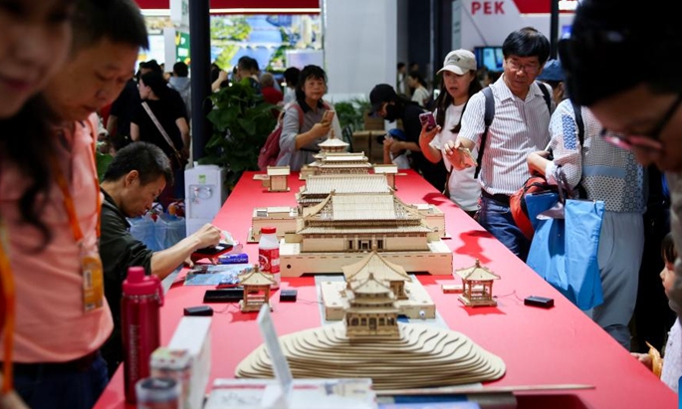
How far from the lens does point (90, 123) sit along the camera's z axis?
191cm

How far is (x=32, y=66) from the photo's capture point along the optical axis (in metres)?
0.96

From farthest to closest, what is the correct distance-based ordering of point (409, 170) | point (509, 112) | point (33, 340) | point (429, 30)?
point (429, 30) → point (409, 170) → point (509, 112) → point (33, 340)

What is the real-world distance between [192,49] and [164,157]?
4.21m

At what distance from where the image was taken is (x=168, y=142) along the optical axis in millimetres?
7230

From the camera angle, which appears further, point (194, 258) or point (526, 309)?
point (194, 258)

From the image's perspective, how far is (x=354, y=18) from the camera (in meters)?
9.41

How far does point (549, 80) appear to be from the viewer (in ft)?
16.1

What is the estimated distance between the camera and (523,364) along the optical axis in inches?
76.3

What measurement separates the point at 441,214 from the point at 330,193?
53 cm

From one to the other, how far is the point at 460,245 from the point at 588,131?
0.71 m

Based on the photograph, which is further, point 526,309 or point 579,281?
point 579,281

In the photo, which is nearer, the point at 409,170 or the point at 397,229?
the point at 397,229

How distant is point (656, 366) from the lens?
2338mm

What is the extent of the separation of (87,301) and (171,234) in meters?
3.69

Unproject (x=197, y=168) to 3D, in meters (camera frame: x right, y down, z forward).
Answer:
(-1.16, -0.29, 6.34)

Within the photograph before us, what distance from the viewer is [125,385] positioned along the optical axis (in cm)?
172

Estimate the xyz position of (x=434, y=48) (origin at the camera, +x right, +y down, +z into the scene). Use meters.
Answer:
(1.76, -2.94, 14.75)

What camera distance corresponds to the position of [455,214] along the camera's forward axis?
161 inches

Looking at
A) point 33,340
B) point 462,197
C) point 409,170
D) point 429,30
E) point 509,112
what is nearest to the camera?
point 33,340

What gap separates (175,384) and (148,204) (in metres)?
1.84

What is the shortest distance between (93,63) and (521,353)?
1.25 m

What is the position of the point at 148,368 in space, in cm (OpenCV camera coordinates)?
(-40, 34, 166)
